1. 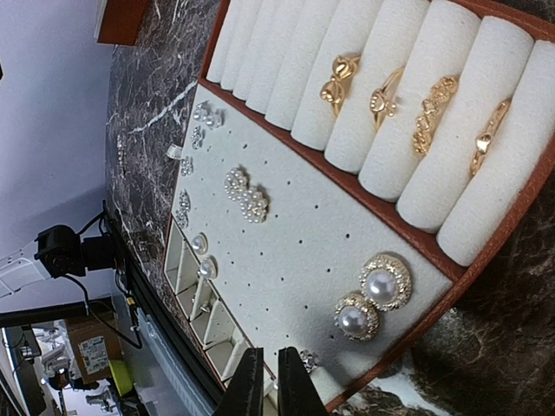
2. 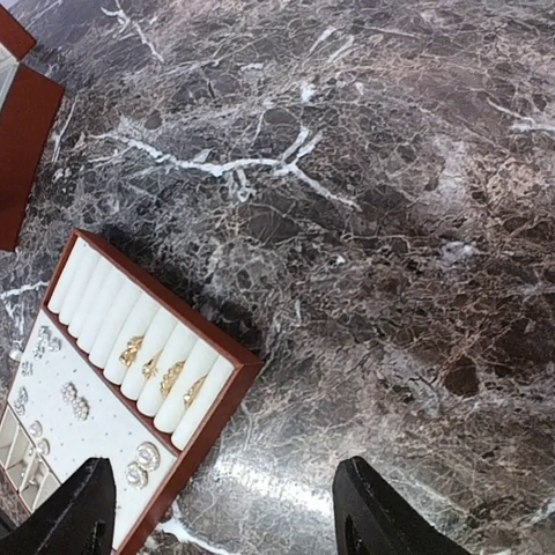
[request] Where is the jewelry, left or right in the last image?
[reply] Left.
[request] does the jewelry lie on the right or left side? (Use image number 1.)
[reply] Right.
